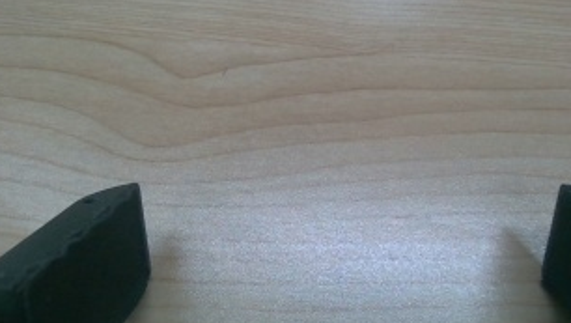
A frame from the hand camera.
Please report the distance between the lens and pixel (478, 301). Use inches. 3.5 in.
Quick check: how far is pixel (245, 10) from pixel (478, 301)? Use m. 0.112 m.
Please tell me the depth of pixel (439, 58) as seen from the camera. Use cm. 12.4 cm.
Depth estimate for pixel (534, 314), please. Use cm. 8.8 cm.
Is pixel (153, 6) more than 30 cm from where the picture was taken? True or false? False.
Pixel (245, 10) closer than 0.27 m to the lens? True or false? True.
